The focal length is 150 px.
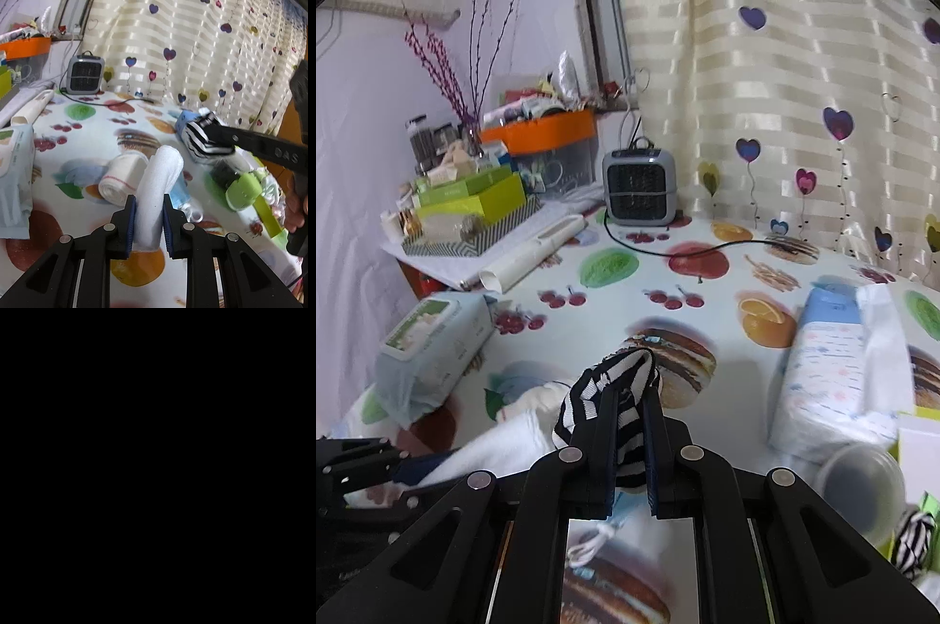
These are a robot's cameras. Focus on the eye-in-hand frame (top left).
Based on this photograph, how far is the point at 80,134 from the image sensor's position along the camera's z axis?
0.856 feet

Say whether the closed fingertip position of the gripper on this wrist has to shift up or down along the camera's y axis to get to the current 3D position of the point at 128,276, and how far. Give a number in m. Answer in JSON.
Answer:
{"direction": "down", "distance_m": 0.088}

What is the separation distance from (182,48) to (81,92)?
0.488 metres

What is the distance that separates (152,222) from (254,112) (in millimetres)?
1119

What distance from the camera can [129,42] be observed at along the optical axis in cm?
46.5

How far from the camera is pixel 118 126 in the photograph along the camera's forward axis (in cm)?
32.6

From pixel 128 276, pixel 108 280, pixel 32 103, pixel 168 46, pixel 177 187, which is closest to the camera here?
pixel 108 280

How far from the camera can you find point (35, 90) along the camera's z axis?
1.231 ft

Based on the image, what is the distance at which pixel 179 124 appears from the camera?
37.9 cm

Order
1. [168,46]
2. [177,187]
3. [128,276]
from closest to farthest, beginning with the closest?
[128,276], [177,187], [168,46]

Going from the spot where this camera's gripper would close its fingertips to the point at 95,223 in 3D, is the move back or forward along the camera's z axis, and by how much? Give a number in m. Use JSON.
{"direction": "forward", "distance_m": 0.020}

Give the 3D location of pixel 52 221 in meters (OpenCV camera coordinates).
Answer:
(-0.118, 0.078, 0.128)

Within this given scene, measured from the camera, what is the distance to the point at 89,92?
0.422m

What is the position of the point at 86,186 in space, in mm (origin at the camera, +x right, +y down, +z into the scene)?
(-93, 45, 183)

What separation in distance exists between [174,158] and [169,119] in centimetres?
33.1

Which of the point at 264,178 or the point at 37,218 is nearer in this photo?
the point at 37,218

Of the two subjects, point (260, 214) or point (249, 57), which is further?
point (249, 57)

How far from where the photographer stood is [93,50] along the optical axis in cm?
42.4

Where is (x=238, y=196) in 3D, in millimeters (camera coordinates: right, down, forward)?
(152, 73, 220)

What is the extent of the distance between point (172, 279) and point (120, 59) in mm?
678

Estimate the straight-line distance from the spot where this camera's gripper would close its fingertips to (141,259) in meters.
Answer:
0.077

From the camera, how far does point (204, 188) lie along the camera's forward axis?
0.848 feet

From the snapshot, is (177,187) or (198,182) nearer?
(177,187)

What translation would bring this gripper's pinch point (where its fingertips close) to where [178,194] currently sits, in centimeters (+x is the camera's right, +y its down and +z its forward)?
(4.0, 1.5, 6.7)

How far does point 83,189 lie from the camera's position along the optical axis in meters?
0.178

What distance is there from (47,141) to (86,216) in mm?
164

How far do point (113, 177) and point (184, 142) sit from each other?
0.234 m
